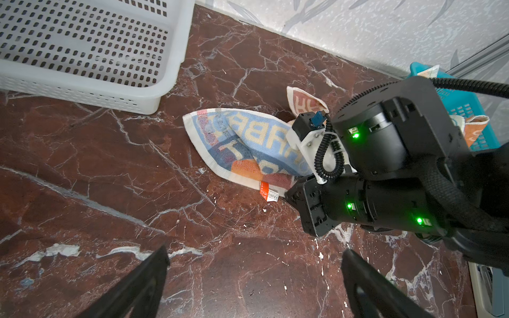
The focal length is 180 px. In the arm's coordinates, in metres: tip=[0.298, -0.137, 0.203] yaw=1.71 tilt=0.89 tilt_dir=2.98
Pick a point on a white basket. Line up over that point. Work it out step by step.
White basket: pixel (92, 52)
Going straight down, the gripper lands at: (207, 243)
Offset right in the image ~ -0.205 m
Offset up in the image ~ 0.270 m
Image right, in the arm's axes = (cos(yaw), sin(yaw)) = (cos(1.71), sin(1.71)) = (-0.139, 0.990)
Image up, in the arm's axes = (-sin(yaw), cos(yaw)) = (-0.990, -0.139)
Move = offset right * image right + offset up * image up = -0.205 * (-0.139, 0.990) + 0.270 * (-0.990, -0.139) = (-0.239, -0.240) m
Goal = tip + move = (0.298, -0.137) + (-0.239, -0.240) = (0.059, -0.377) m
Distance to move = sqrt((-0.239)**2 + (-0.240)**2) = 0.339 m
Lined up before moving (within 0.02 m)? 0.339 >= 0.02, so no
